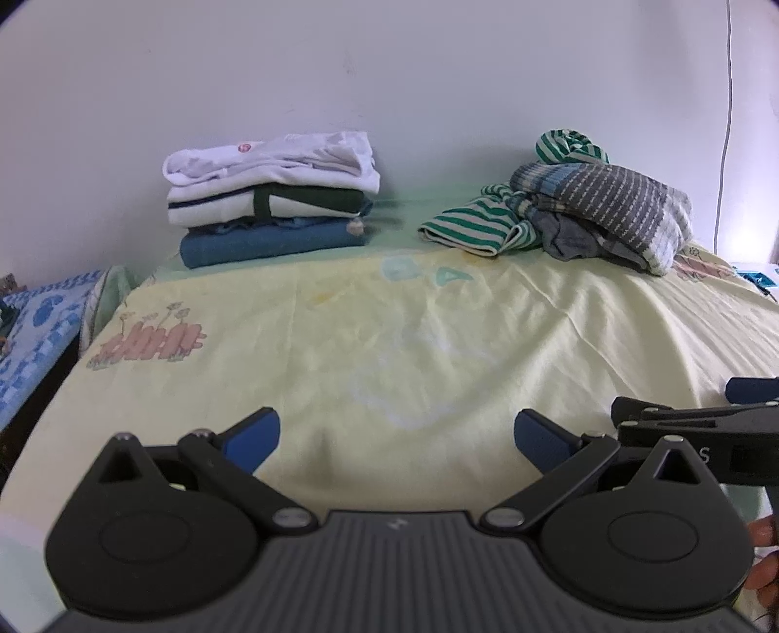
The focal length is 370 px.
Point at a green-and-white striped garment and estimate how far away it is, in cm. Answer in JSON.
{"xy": [482, 227], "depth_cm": 37.4}
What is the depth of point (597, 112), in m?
0.491
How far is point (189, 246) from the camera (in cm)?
37.4
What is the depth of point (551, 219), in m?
0.344
